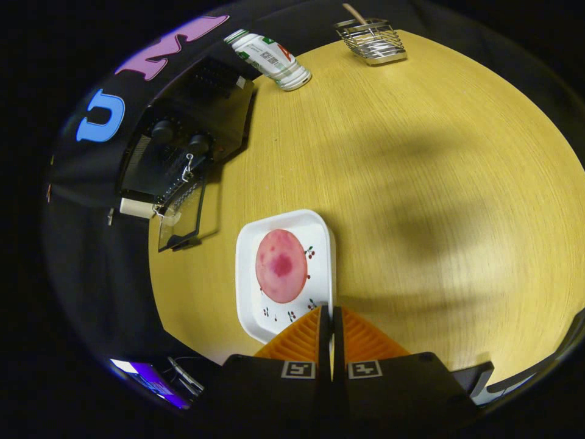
depth from camera for the point at column 415, row 119
[A] 12.5 inches [B] 6.1 inches
[B]
From where this photo was taken, how far away is the point at column 194, row 244?
[A] 29.5 inches [B] 14.8 inches
[B]
Which object has the greater depth, the point at column 289, row 185 or the point at column 224, row 245?
[A] the point at column 224, row 245 [B] the point at column 289, row 185
[A]
